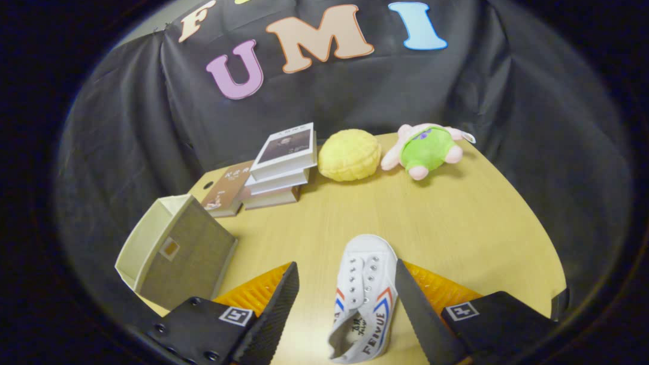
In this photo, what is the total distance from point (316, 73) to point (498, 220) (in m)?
0.805

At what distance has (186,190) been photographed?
932mm

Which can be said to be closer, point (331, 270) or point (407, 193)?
point (331, 270)

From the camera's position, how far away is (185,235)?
0.288 m

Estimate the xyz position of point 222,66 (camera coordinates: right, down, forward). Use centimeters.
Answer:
(-50.6, -62.9, 67.9)

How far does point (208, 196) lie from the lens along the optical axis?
58.5 centimetres

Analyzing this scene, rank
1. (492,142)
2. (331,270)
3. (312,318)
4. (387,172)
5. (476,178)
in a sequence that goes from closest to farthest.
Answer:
(312,318) → (331,270) → (476,178) → (387,172) → (492,142)

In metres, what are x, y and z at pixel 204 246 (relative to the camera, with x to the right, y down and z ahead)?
(-0.252, 0.145, 0.331)

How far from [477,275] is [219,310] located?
0.315m

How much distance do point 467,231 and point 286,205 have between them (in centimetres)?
41.1

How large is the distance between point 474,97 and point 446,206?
2.075ft

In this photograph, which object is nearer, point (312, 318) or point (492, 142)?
point (312, 318)

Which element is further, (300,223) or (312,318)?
(300,223)

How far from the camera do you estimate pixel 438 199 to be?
1.141 feet

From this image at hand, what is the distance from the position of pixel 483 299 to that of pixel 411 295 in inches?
1.94

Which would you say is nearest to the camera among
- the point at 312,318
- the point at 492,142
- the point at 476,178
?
the point at 312,318

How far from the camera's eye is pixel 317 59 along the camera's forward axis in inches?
25.00

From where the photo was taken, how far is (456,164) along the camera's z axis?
0.417m

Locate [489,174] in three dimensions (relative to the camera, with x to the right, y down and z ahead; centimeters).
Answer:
(38.8, -2.9, 34.5)

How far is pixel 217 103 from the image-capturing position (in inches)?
31.79

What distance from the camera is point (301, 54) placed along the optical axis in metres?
0.627

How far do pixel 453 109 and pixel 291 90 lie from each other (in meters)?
0.679

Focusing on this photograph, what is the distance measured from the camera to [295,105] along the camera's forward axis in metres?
0.787
